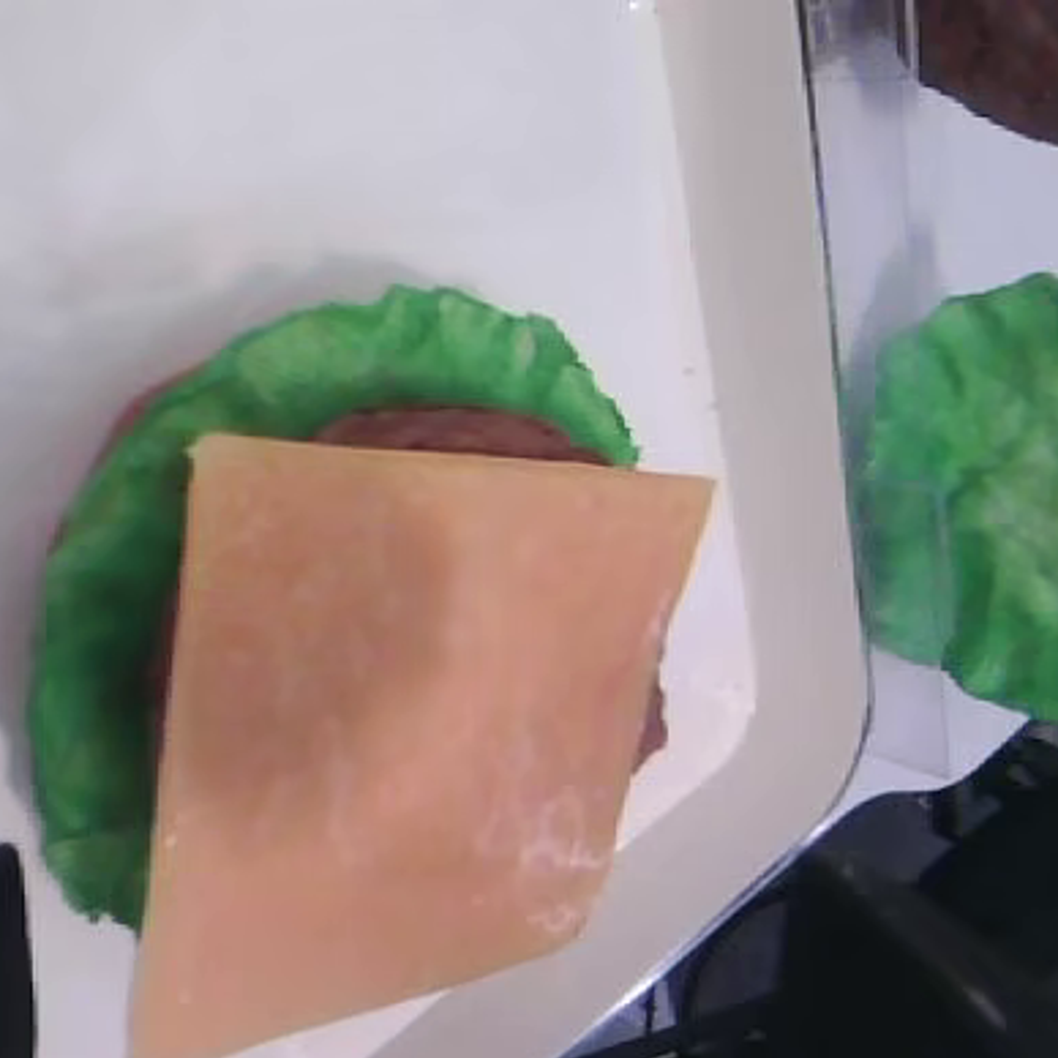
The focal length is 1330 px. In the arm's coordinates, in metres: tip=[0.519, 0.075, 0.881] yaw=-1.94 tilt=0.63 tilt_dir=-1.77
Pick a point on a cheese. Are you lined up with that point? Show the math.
Cheese: pixel (424, 633)
Where the gripper would land if lowered straight down: (67, 675)
Offset right in the picture ≈ 0.039 m
Offset up in the picture ≈ 0.005 m
Picture right, in the arm's axes = (cos(yaw), sin(yaw)) = (cos(-1.94), sin(-1.94)) = (-0.361, -0.933)
Picture up, in the arm's axes = (-sin(yaw), cos(yaw)) = (0.933, -0.361)
Move = offset right * picture right + offset up * picture up = 0.039 * (-0.361, -0.933) + 0.005 * (0.933, -0.361) = (-0.009, -0.038) m
Target = tip + move = (0.519, 0.075) + (-0.009, -0.038) = (0.510, 0.037) m
Length of the move = sqrt((-0.009)^2 + (-0.038)^2) = 0.039 m
Lined up (within 0.02 m)? 0.039 >= 0.02, so no
